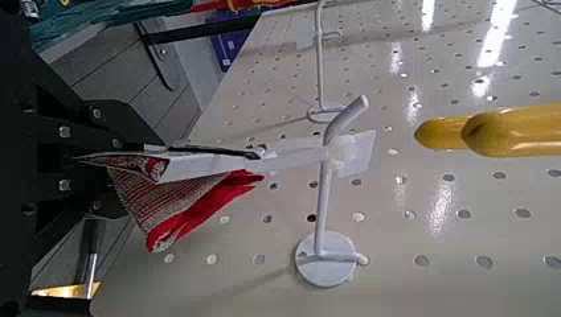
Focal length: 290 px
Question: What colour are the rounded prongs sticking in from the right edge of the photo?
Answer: They are yellow.

Question: More than 60 cm between the camera and pixel <328, 119>? Write 1 for yes and 0 for no.
Answer: 0

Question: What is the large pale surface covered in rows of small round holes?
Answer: It is a pegboard.

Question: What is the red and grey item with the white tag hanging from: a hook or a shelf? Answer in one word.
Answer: Hook

Question: Compute the depth of pixel <87, 29> in camera coordinates.
Answer: 30.8 cm.

Question: Hey, which is nearer the camera, pixel <68, 275> or the white peg hook @ <344, 118>?
Answer: The white peg hook @ <344, 118>.

